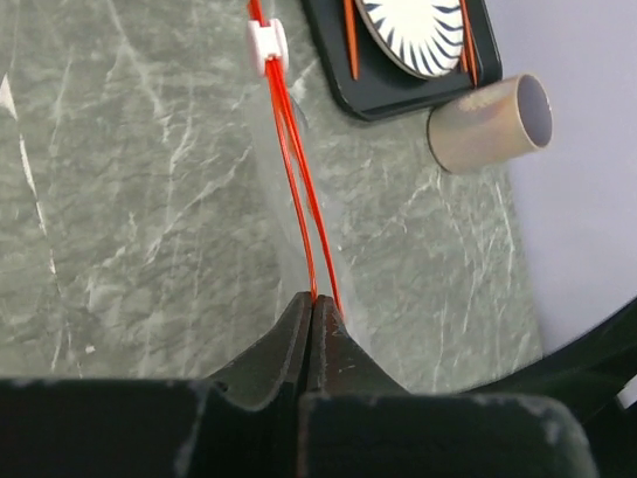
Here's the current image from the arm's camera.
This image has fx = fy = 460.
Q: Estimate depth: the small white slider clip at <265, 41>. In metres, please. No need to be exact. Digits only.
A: 0.13
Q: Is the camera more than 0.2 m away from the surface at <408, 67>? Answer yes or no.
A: Yes.
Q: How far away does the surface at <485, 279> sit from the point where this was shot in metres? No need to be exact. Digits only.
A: 0.60
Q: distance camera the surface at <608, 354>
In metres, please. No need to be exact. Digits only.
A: 0.18
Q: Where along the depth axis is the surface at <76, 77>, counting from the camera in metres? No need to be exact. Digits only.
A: 0.31
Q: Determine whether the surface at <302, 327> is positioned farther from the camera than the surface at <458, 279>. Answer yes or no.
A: No.
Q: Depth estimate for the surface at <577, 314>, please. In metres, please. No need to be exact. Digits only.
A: 0.68
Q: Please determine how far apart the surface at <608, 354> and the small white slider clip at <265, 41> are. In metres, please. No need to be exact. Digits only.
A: 0.17
